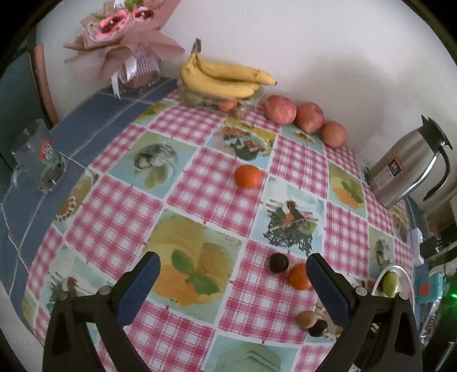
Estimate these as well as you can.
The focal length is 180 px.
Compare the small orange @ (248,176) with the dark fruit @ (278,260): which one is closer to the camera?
The dark fruit is closest.

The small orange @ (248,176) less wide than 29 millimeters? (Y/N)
N

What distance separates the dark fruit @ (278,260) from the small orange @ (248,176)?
That's roughly 11.7 centimeters.

